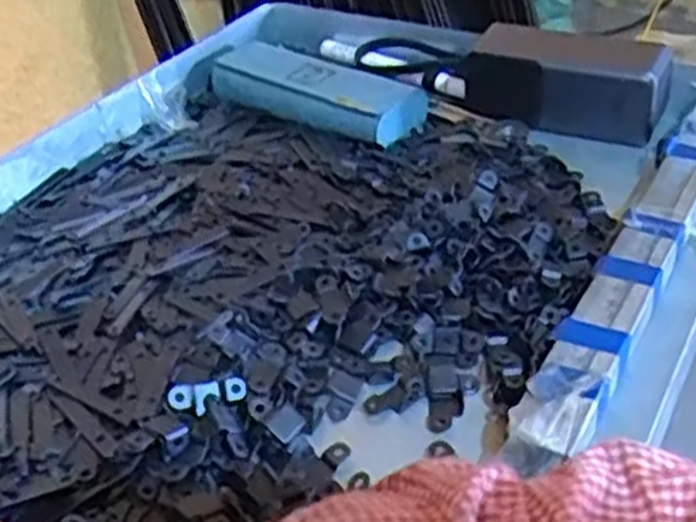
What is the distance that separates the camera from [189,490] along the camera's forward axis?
1.253 ft

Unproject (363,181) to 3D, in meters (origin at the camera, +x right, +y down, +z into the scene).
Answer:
(0.010, -0.050, 0.565)

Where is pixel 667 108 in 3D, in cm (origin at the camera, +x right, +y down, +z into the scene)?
(21.2, -10.1, 60.0)

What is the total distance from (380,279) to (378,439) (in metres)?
0.095

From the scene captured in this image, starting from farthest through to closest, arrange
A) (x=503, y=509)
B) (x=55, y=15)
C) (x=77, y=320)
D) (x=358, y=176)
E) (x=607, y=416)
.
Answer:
(x=55, y=15)
(x=358, y=176)
(x=77, y=320)
(x=607, y=416)
(x=503, y=509)

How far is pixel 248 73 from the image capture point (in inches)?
25.96

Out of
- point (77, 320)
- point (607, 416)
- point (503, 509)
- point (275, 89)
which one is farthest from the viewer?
point (275, 89)

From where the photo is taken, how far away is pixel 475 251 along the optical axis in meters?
0.485

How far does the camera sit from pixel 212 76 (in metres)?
0.687

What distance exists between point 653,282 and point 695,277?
0.045 metres

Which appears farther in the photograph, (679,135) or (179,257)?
(679,135)

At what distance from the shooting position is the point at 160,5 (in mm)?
1450

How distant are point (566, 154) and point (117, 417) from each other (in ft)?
1.094

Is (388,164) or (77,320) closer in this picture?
(77,320)

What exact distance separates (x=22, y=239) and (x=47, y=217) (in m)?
0.024

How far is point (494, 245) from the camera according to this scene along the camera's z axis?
1.596 ft

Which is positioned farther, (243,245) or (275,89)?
(275,89)

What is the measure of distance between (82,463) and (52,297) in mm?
119

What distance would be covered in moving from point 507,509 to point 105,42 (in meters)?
1.431

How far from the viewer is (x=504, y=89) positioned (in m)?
0.617

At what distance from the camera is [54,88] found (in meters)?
1.486

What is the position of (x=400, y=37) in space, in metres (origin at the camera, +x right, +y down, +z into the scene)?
(0.040, -0.168, 0.688)

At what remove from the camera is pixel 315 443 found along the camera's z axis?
0.408 meters
